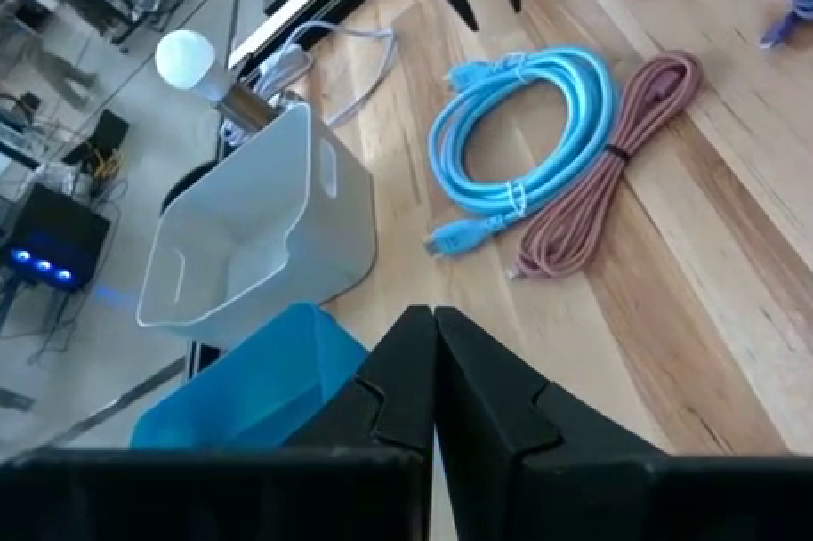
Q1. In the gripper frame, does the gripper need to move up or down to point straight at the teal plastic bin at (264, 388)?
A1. down

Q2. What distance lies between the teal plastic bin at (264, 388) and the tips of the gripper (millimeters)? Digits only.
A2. 327

